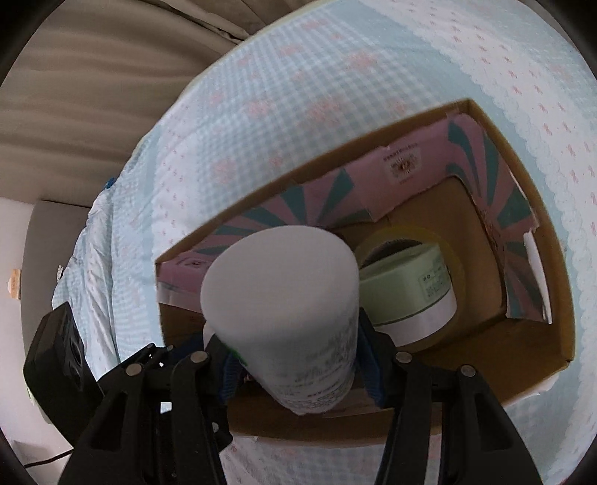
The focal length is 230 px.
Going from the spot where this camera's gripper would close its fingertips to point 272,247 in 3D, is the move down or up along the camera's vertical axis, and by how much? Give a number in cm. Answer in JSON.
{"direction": "up", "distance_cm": 3.9}

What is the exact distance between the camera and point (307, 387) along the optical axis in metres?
0.082

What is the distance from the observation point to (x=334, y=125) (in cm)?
23.1

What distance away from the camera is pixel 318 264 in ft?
0.242

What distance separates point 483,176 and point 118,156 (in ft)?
3.301

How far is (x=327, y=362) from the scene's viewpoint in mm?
74

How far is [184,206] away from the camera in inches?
13.96

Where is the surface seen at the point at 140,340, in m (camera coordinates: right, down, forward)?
(-0.364, 0.201, 0.406)

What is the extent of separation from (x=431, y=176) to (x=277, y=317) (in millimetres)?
166

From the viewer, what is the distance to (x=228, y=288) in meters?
0.073

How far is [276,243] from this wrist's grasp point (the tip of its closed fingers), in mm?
62

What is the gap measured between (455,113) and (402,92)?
0.142 metres

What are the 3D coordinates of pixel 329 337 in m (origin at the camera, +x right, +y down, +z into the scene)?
(0.009, 0.025, 0.066)

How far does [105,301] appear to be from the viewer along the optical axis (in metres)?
0.525

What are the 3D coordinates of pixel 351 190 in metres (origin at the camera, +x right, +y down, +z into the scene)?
(0.036, -0.043, 0.150)

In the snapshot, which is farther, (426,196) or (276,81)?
(276,81)

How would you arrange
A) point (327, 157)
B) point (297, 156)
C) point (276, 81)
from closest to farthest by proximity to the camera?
point (327, 157), point (297, 156), point (276, 81)

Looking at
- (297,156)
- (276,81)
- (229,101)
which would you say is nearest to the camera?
(297,156)

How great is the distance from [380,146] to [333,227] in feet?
0.298

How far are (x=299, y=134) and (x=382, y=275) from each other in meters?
0.213

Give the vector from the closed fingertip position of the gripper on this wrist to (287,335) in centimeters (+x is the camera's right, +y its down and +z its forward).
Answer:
(-0.4, -1.4, -6.8)

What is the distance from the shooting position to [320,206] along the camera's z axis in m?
0.164

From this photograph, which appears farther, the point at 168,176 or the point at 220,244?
the point at 168,176

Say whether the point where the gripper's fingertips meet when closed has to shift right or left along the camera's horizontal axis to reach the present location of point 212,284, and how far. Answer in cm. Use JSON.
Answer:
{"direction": "left", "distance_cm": 3.2}

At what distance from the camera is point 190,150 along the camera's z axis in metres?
0.372

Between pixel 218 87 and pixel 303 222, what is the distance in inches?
16.29

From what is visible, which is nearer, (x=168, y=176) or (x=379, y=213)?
(x=379, y=213)
